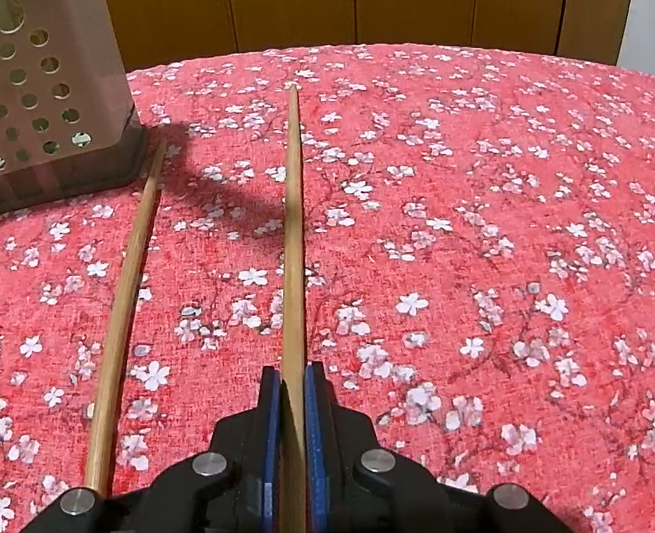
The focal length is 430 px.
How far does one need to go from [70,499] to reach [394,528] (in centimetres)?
5.8

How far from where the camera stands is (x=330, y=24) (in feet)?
3.911

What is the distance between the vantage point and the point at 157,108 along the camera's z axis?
251 millimetres

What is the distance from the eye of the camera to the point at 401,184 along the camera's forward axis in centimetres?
19.3

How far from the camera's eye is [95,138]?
0.179 m

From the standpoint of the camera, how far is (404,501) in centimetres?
6.6

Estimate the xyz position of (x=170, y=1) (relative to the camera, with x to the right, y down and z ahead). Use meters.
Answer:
(-0.446, -0.784, 1.029)

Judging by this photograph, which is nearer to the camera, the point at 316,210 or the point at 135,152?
the point at 316,210

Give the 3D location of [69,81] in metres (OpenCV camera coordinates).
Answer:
(-0.112, -0.083, 0.152)

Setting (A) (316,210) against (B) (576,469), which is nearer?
(B) (576,469)

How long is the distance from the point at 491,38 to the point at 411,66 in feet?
4.276

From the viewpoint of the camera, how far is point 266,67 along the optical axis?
0.928ft

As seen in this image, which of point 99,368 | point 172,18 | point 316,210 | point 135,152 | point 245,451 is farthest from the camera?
point 172,18

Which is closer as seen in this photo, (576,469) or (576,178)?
(576,469)

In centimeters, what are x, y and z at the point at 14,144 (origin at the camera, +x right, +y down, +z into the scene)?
(-15.4, -6.2, 16.7)

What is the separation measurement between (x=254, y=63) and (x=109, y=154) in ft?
0.487

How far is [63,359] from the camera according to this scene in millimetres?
133

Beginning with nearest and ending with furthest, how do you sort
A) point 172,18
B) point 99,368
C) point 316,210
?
point 99,368
point 316,210
point 172,18

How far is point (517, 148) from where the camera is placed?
0.217 meters

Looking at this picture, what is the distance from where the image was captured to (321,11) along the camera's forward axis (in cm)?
115.5

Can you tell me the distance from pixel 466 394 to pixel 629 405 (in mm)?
64

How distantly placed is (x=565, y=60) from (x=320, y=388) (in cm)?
38.3
